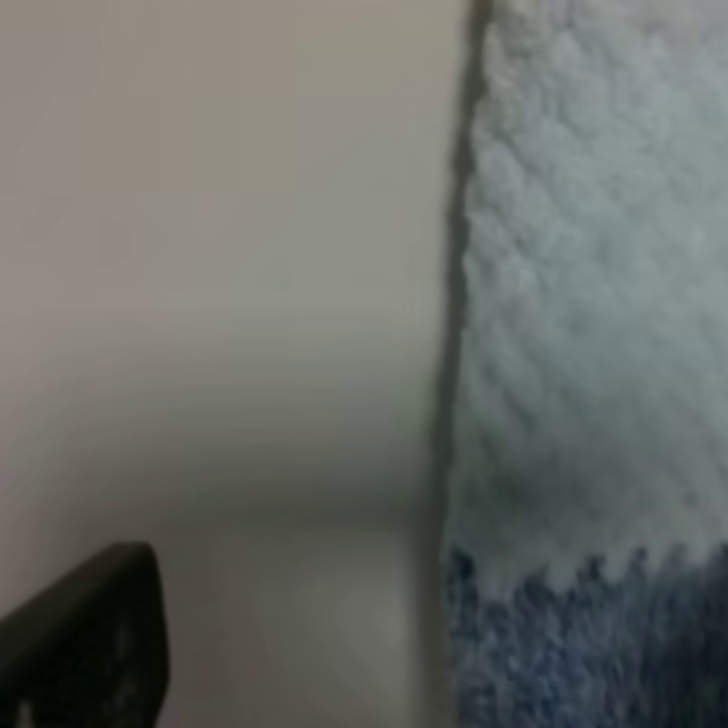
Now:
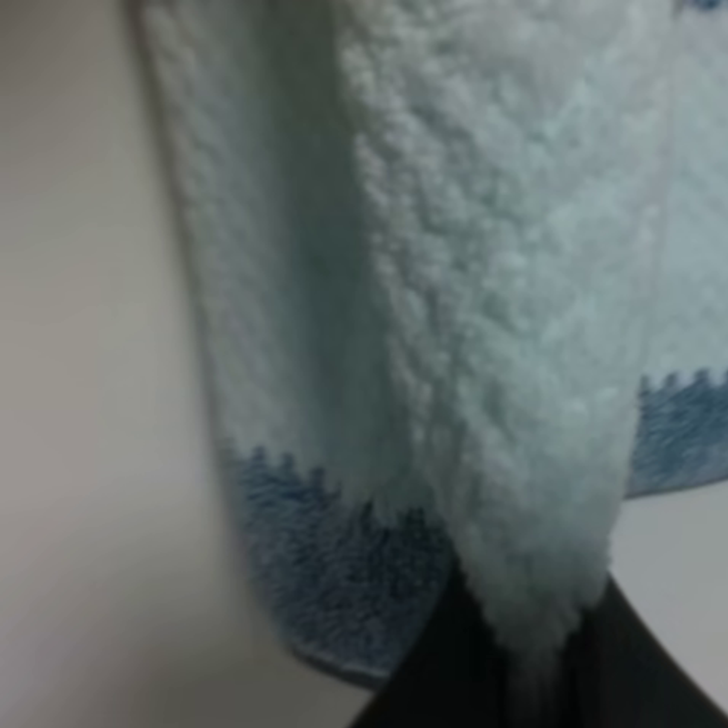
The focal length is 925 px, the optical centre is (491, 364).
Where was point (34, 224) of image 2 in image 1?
[138, 184]
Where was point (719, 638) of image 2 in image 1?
out of view
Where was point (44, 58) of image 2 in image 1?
out of view
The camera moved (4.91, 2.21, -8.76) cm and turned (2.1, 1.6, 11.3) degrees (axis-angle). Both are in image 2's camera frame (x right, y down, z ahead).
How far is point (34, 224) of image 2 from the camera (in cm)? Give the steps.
In image 1: (138, 184)
Lens distortion: small
Corrected for the turn = (138, 184) rotated by (-2.1, -1.6, -11.3) degrees = (85, 292)
Disparity in y = 292 − 224 = 68 px
Pixels from centre = 292 − 364 = -72 px
Depth = (focal length × move down − pixels from centre × move ahead) ÷ disparity = (925 × 2.21 − (-72) × (-8.76)) ÷ 68 = (2044.25 − 630.72) ÷ 68 = 1413.53 ÷ 68 = 20.8 cm
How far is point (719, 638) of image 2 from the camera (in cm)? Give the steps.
In image 1: out of view, so can't triangulate
Depth by eye ≈ 29.5 cm
